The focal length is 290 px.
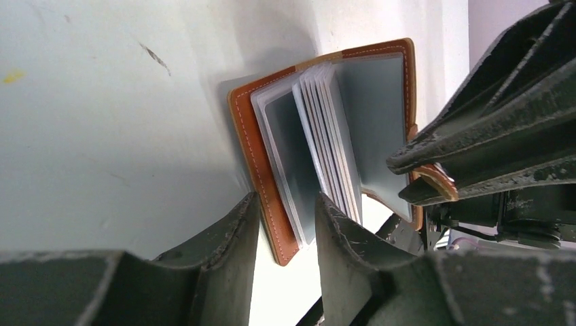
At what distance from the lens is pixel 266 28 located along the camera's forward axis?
0.507 ft

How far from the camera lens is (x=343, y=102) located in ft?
0.510

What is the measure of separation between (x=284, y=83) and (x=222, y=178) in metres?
0.058

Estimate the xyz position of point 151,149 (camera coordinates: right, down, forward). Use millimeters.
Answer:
(-54, -6, 113)

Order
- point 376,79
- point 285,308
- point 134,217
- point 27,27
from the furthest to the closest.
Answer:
point 285,308, point 376,79, point 134,217, point 27,27

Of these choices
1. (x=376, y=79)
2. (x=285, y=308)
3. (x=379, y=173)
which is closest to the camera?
(x=376, y=79)

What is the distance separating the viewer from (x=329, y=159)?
0.462ft

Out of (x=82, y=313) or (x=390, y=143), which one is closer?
(x=82, y=313)

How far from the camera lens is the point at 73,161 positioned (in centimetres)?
9.4

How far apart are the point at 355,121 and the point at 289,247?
0.263 ft

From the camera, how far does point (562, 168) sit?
0.288 feet

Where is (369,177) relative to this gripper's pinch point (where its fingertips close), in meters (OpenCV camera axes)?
(0.046, -0.010, 0.014)

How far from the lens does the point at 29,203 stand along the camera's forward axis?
0.087 metres

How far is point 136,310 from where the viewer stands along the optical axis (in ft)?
0.119

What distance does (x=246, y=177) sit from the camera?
0.149 m

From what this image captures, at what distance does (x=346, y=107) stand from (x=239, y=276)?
10.4cm

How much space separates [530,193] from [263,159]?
13.69 inches

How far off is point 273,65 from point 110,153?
94 millimetres

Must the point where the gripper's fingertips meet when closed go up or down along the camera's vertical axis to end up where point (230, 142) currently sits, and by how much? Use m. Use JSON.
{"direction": "up", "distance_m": 0.028}

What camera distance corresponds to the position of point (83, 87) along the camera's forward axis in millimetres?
95

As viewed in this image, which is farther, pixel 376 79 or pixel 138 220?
pixel 376 79

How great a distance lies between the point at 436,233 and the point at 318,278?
25.6cm

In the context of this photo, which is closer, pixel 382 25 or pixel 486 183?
pixel 486 183

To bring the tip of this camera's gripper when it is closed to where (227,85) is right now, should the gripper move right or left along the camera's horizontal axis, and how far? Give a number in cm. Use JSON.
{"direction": "left", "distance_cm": 2.8}

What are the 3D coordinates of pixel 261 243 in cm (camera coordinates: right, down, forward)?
(-1.6, 4.4, 16.0)

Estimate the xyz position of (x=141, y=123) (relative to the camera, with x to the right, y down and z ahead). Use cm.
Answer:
(-5.6, -1.5, 11.0)

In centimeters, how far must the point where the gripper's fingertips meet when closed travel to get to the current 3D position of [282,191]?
0.6
